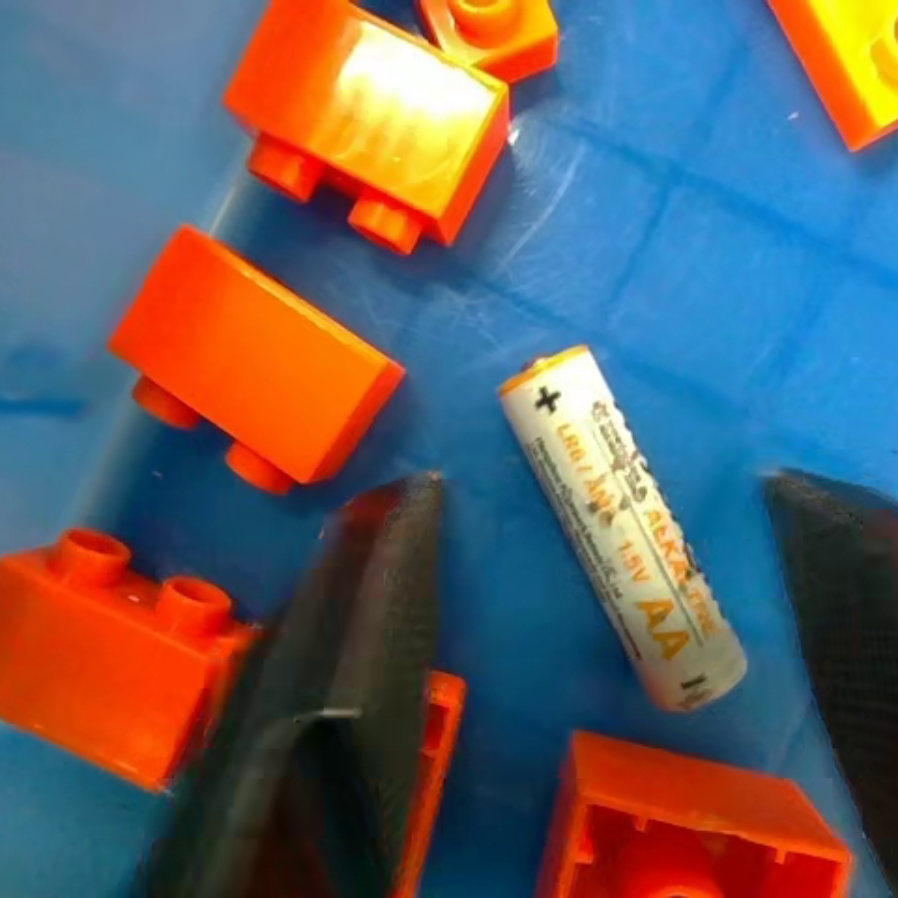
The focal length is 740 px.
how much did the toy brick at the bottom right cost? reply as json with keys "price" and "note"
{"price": null, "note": "can't tell the price from a photo"}
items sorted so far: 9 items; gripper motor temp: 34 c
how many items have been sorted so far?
9 items
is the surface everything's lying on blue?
yes, it's blue
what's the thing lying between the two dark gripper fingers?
it's a white aa battery with orange lettering.
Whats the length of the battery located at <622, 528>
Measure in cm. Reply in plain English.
Approximately 5.3 centimetres.
